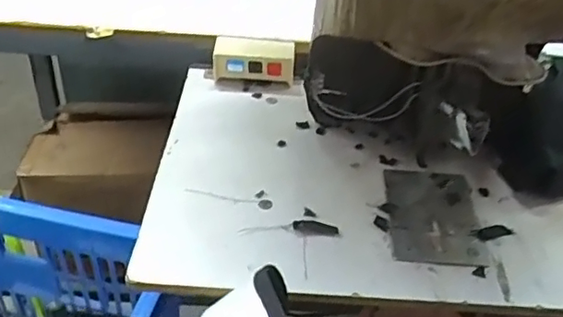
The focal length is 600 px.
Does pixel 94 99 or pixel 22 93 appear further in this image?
pixel 22 93

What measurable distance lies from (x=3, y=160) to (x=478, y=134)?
1.513 m

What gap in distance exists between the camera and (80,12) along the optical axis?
1.273m

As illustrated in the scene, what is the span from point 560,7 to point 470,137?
0.123 m

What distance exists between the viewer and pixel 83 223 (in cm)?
87.1

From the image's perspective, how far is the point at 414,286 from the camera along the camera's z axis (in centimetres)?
54.3

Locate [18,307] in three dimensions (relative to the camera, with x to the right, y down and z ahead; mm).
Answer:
(-464, 263, 1055)

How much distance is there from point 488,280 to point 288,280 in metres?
0.190

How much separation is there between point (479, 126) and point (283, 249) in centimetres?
21.7

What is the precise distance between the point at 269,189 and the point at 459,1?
28.3 centimetres

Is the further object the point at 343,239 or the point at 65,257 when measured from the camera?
the point at 65,257

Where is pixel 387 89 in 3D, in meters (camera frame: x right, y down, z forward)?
(0.136, -0.089, 0.771)

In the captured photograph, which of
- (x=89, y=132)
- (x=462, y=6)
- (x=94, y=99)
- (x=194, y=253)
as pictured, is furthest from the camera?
(x=94, y=99)

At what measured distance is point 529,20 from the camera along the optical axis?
47.0 cm

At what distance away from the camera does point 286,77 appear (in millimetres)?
807

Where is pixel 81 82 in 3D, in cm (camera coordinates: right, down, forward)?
(-49.7, -18.9, 148.6)

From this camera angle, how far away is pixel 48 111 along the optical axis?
4.973ft

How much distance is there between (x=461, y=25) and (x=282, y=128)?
29.9 cm

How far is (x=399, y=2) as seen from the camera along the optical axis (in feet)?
1.541

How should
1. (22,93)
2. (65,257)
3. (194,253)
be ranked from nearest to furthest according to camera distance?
(194,253) → (65,257) → (22,93)

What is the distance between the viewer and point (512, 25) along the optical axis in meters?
0.475

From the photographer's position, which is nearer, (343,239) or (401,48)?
(401,48)

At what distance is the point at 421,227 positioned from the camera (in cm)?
62.0
